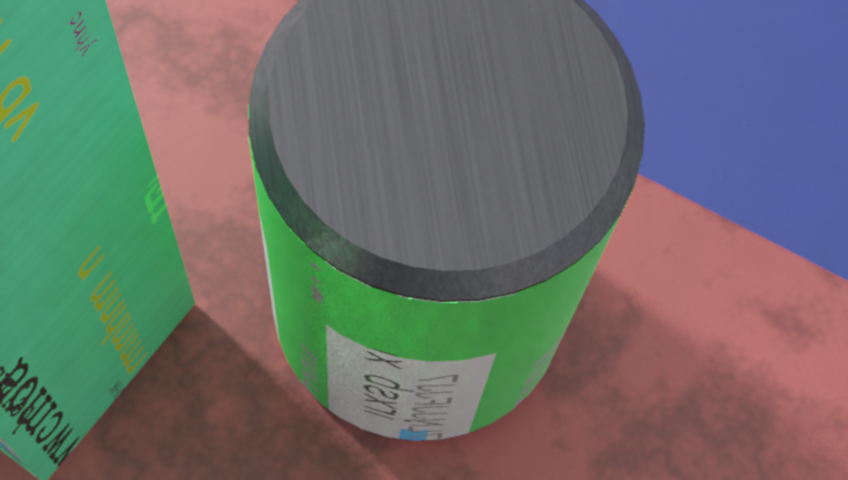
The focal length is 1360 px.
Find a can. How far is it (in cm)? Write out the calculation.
Location: (436, 197)
Edges: (260, 220), (617, 220)
Span in the image = 617 - 260 = 357 px
Physical span: about 6.9 cm
Distance = focal length * physical span / span in the image = 1360 * 6.9 / 357 = 26.3 cm
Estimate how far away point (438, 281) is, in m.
0.237
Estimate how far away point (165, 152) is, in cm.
36.3
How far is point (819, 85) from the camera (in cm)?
129.9
